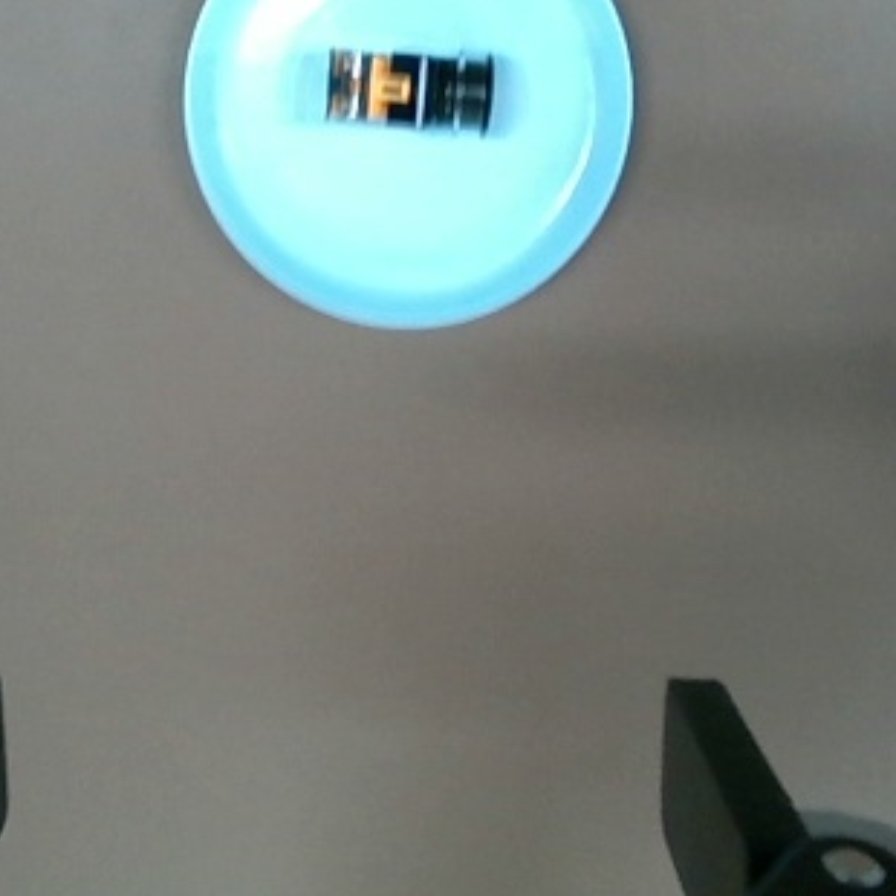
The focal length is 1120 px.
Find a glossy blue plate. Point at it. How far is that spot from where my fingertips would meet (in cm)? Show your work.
Where the fingertips would meet: at (334, 739), depth ≈ 16.4 cm
Glossy blue plate: at (380, 224), depth ≈ 48.6 cm
Ahead = object depth - fingertip depth = 48.6 - 16.4 = 32.2 cm
Right of the fingertips ≈ -0.1 cm
Down from the fingertips ≈ -10.2 cm
Total distance = √(ahead² + right² + down²) = √(32.2² + (-0.1)² + (-10.2)²) = 33.8 cm
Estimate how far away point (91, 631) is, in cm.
53.9
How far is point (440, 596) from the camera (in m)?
0.53
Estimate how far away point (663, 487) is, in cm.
51.5
